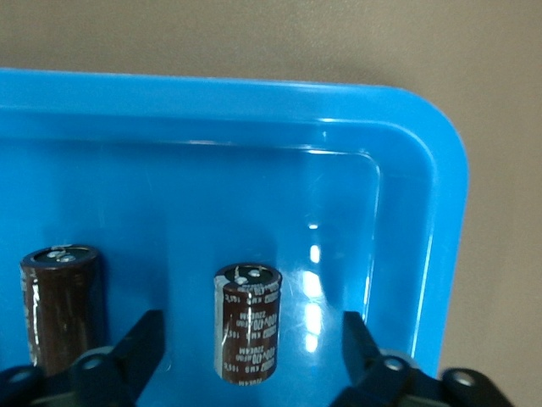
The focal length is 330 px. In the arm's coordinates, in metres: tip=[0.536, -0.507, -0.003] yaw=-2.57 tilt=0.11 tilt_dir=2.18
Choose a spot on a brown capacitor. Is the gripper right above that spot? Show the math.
Brown capacitor: at (248, 322)
Where the gripper would land: (253, 331)
Gap right in the picture ≈ 0.000 m
Gap up in the picture ≈ 0.021 m
Picture right, in the arm's axes = (cos(yaw), sin(yaw)) = (cos(-2.57), sin(-2.57)) = (-0.841, -0.541)
Picture up, in the arm's axes = (-sin(yaw), cos(yaw)) = (0.541, -0.841)
Move = gap right · picture right + gap up · picture up = 0.000 · (-0.841, -0.541) + 0.021 · (0.541, -0.841) = (0.011, -0.018) m
Target = tip + move = (0.536, -0.507) + (0.011, -0.018) = (0.547, -0.525) m
Distance to move = √(0.011² + (-0.018)²) = 0.021 m
Lined up (within 0.02 m)? 0.021 ≥ 0.02, so no
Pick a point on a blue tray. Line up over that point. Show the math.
Blue tray: at (255, 93)
Where the gripper would land: (253, 331)
Gap right in the picture ≈ 0.006 m
Gap up in the picture ≈ 0.110 m
Picture right, in the arm's axes = (cos(yaw), sin(yaw)) = (cos(-2.57), sin(-2.57)) = (-0.841, -0.541)
Picture up, in the arm's axes = (-sin(yaw), cos(yaw)) = (0.541, -0.841)
Move = gap right · picture right + gap up · picture up = 0.006 · (-0.841, -0.541) + 0.110 · (0.541, -0.841) = (0.054, -0.096) m
Target = tip + move = (0.536, -0.507) + (0.054, -0.096) = (0.590, -0.603) m
Distance to move = √(0.054² + (-0.096)²) = 0.110 m
Lined up before moving (within 0.02 m)? 0.110 ≥ 0.02, so no
